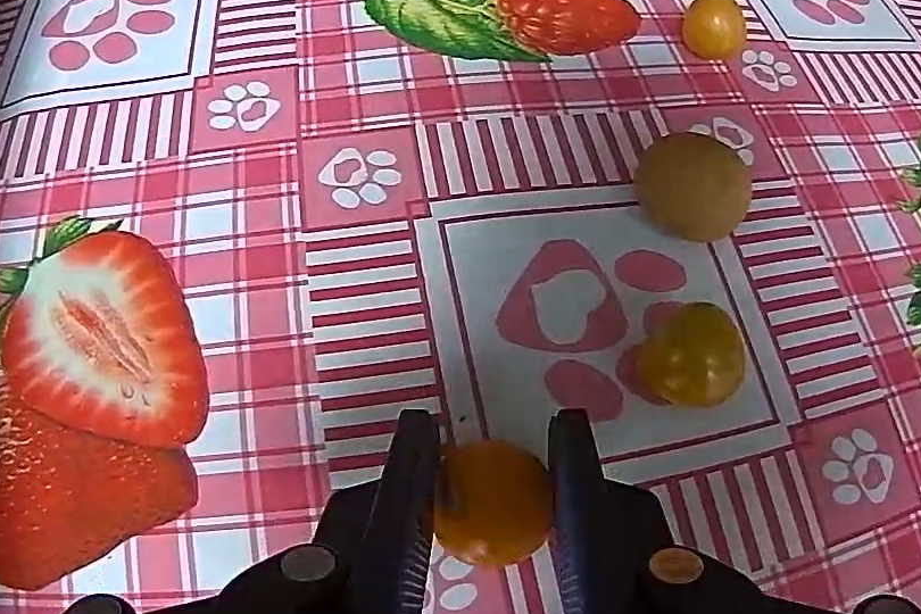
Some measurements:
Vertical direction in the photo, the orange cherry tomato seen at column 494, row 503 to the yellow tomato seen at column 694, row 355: up.
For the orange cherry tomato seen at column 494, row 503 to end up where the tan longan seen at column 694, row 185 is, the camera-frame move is 4.5 cm right, 5.8 cm up and 3.6 cm forward.
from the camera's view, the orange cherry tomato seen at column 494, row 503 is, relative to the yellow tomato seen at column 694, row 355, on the left.
